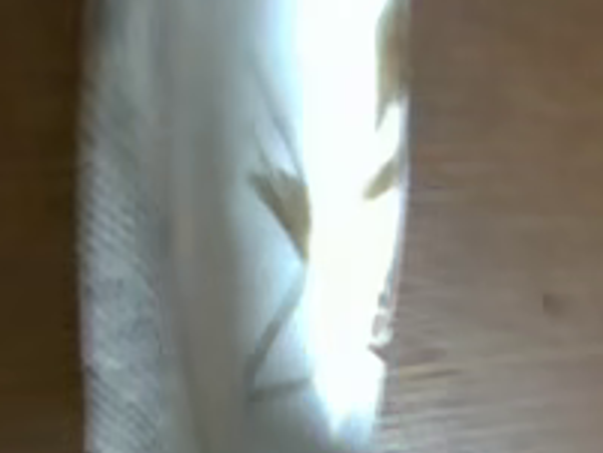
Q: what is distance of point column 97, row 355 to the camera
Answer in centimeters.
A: Approximately 14.5 centimeters.
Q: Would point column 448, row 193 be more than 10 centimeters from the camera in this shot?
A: yes
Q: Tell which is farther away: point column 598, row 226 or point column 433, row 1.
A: The more distant is point column 598, row 226.
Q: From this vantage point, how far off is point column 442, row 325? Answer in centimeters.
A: It's 17.5 centimeters away.
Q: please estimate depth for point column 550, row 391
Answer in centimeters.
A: Maybe 19.1 centimeters.
